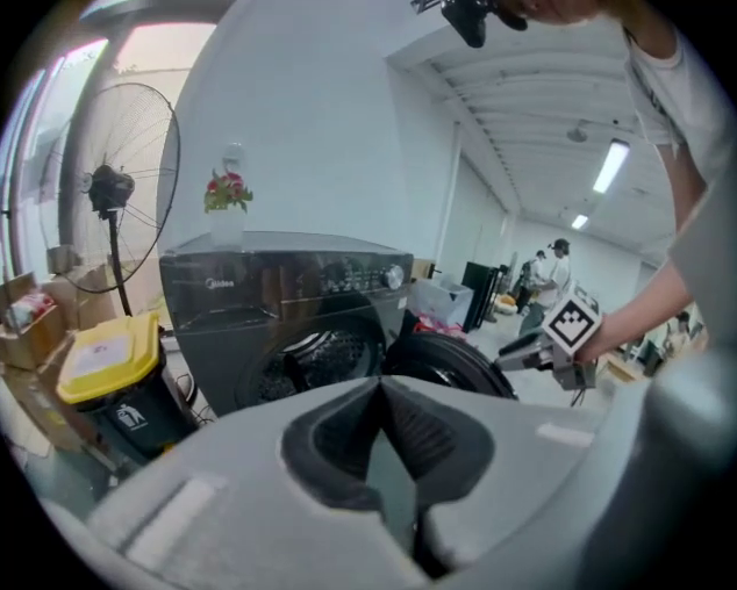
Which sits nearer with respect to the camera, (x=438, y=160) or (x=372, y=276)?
(x=372, y=276)

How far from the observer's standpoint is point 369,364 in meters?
0.56

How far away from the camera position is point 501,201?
10.985ft

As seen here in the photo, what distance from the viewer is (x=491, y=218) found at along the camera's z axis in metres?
3.15

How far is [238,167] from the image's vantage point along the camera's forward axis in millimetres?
639

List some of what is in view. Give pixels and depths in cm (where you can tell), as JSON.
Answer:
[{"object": "door", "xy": [449, 362]}, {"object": "washing machine", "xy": [274, 287], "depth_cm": 29.5}]

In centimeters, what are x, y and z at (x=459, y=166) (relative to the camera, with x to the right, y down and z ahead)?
(124.0, -175.8, 189.3)

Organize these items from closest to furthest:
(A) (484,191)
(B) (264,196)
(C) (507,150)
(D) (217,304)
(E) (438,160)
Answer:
(D) (217,304) → (B) (264,196) → (E) (438,160) → (C) (507,150) → (A) (484,191)

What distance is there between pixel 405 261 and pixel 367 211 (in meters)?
0.86

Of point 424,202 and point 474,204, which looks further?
point 474,204

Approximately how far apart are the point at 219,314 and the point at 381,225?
4.124 feet

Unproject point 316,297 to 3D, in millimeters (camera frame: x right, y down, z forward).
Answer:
(-106, 6, 351)

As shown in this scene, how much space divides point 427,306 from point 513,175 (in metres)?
3.35

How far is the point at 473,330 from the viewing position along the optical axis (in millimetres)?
2706

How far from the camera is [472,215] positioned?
2513 mm

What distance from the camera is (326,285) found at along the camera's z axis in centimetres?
35.4

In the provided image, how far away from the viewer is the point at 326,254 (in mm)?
334

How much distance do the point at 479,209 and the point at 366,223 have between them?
2.67 m
